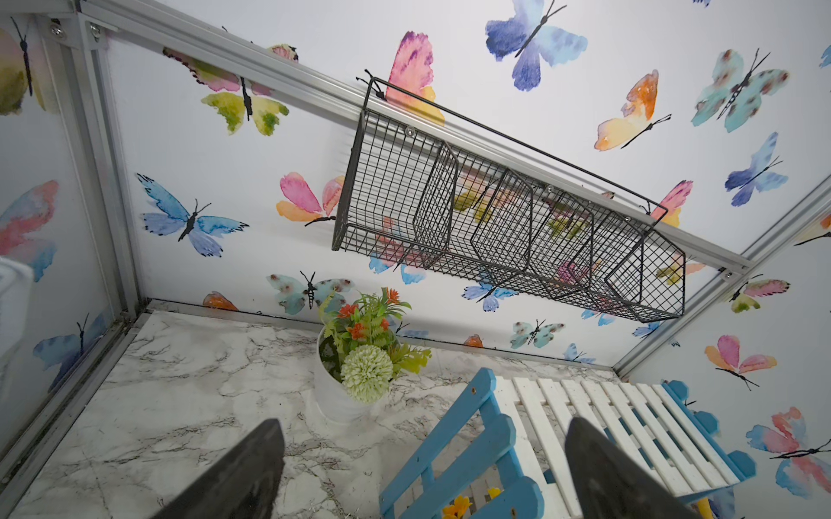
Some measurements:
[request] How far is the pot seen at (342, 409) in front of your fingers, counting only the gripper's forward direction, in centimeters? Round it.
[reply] 23 centimeters.
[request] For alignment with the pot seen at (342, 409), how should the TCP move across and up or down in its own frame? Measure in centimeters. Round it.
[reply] 11 centimeters to the left; 28 centimeters down.
